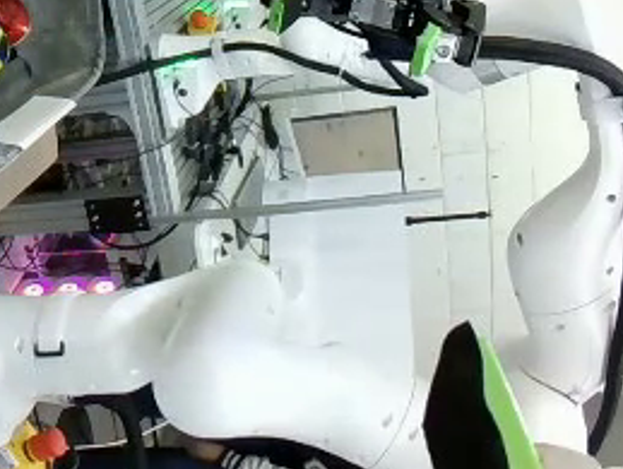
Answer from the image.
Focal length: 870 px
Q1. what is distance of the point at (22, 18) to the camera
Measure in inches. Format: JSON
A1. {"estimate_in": 31.0}

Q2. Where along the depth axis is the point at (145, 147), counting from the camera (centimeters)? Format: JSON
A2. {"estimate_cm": 169.7}

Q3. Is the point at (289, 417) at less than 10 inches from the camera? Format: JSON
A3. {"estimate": false}

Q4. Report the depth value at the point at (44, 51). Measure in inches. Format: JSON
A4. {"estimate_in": 34.4}

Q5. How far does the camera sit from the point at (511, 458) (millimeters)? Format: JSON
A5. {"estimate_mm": 111}

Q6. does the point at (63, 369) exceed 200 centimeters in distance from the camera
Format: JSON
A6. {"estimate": false}

